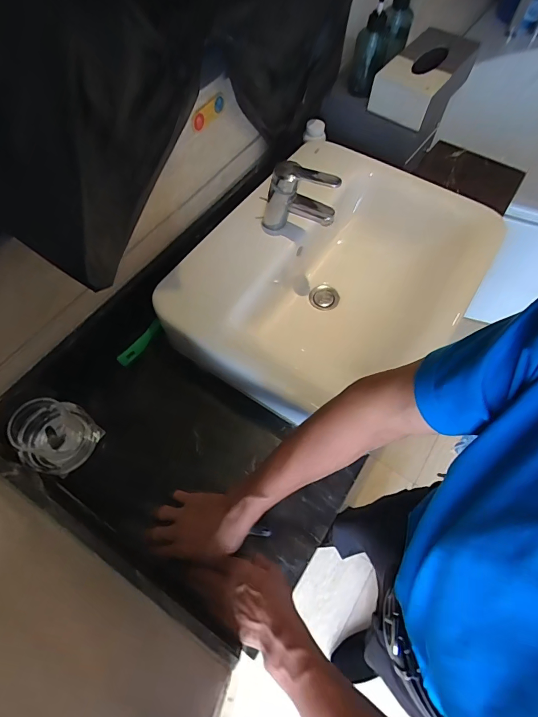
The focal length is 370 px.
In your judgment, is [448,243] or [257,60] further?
[448,243]

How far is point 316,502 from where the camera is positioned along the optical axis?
1.828 ft

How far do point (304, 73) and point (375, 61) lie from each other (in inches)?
6.23

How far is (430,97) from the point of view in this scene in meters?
0.718

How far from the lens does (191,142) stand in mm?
572

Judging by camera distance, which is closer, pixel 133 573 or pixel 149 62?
pixel 149 62

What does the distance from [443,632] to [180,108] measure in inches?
23.47

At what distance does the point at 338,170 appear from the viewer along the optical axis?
789 millimetres

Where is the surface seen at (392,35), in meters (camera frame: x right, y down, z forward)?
(0.240, -0.628, 0.721)

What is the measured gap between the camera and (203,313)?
24.98 inches

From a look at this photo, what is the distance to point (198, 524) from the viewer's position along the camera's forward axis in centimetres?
46.9

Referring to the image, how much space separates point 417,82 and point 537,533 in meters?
0.774

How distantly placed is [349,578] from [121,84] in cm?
126.6

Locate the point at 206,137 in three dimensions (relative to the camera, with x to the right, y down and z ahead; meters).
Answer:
(-0.098, -0.349, 0.585)

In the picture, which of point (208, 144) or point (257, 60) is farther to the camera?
point (208, 144)

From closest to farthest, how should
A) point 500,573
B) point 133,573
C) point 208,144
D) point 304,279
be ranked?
point 500,573 → point 133,573 → point 208,144 → point 304,279

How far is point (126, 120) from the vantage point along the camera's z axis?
399 mm

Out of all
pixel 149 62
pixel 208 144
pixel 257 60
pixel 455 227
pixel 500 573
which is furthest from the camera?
pixel 455 227

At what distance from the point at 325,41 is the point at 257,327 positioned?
52.7cm

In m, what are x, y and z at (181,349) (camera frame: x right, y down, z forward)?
(-0.157, -0.016, 0.665)

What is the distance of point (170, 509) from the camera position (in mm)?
509

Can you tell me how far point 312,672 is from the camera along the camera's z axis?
0.342 metres

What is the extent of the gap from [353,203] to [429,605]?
2.425 feet
